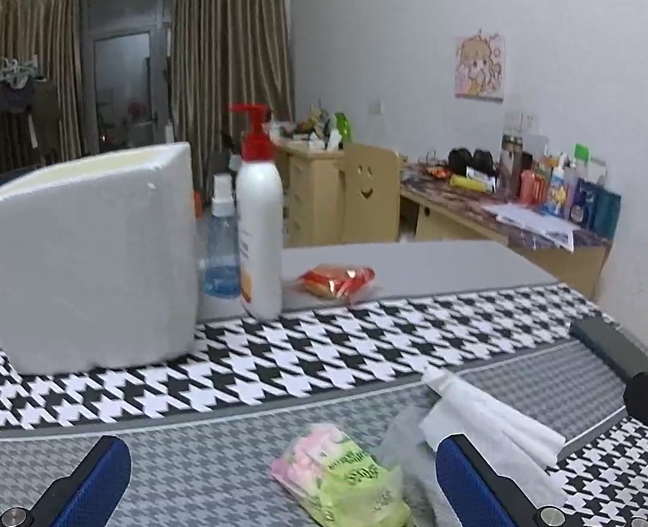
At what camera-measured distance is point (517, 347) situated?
33.5cm

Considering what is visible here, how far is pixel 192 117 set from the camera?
3286mm

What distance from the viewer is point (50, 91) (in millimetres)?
2462

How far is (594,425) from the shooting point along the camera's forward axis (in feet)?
0.766

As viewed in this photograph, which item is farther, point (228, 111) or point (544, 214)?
point (228, 111)

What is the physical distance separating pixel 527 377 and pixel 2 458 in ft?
1.427

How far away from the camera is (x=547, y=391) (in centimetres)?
27.5

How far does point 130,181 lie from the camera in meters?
0.209

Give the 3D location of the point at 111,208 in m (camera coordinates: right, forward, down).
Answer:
(-0.135, 0.211, -0.041)

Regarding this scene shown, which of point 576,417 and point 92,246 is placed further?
point 576,417

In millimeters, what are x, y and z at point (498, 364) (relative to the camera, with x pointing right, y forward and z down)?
(164, 307, 86)

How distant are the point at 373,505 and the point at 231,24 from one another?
3.978 meters

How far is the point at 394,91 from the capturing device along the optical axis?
1981 mm

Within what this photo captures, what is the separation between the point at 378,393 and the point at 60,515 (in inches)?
9.43

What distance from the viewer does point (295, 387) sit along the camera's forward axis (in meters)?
0.265

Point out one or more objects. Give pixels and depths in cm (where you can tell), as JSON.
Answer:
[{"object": "grey cloth", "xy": [436, 519]}, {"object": "foam box", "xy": [81, 260], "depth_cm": 21.8}, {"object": "bottle", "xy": [259, 218], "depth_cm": 30.9}, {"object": "green packet", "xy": [349, 492], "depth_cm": 15.2}, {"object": "red packet", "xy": [337, 279], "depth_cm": 39.0}, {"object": "sprayer", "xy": [219, 248], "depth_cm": 37.2}]

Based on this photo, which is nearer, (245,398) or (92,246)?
(92,246)

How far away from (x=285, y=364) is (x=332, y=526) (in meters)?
0.153
